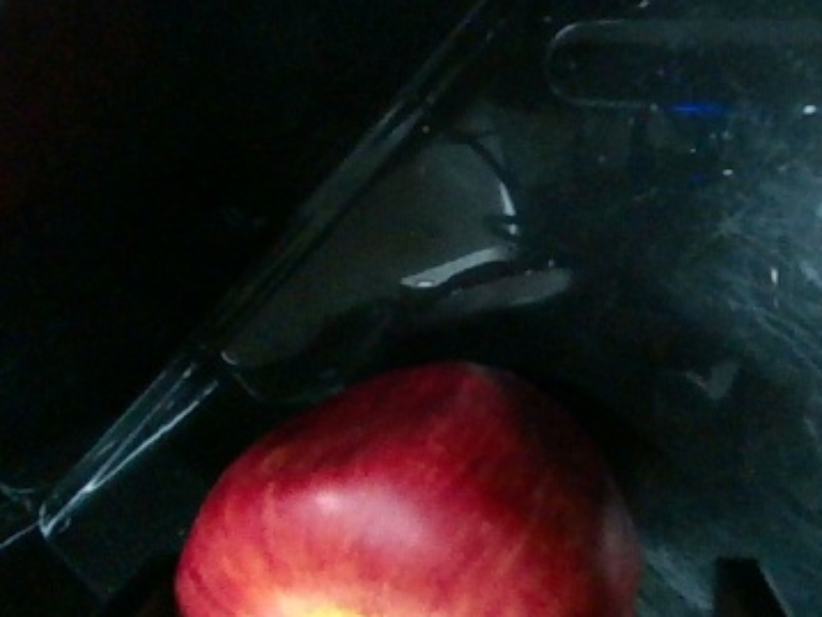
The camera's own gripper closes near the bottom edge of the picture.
Q: Tell me whether the apple is above or below the gripper axis in the wrist view, and how far. I need it in meters. No need to be exact. Tell me briefly.
A: That's 0.03 metres up, gripper frame.
Q: How far into the scene is the apple, counting from the camera? I need it in meters. No need to be exact. Tell me briefly.
A: Maybe 0.12 metres.
